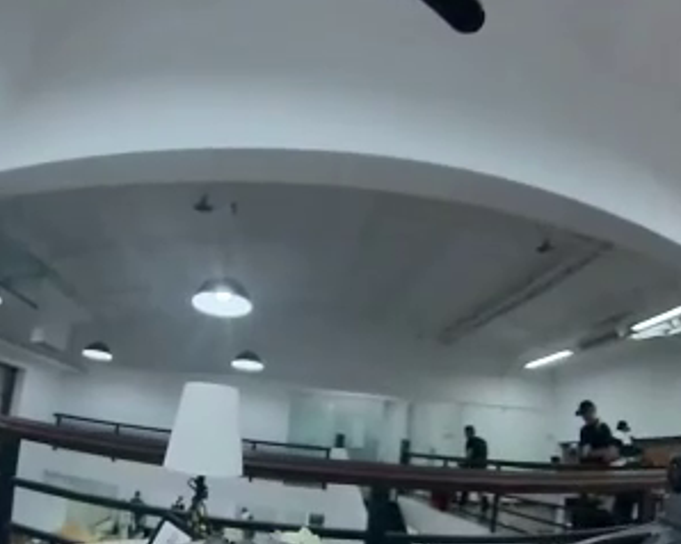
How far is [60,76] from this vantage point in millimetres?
1381

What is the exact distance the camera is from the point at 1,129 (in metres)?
1.163

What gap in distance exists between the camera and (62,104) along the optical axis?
1315 millimetres

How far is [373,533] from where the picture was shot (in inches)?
34.97

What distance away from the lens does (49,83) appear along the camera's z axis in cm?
134.7

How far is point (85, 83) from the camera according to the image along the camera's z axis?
140.3 cm

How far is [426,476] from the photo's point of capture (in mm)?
1019
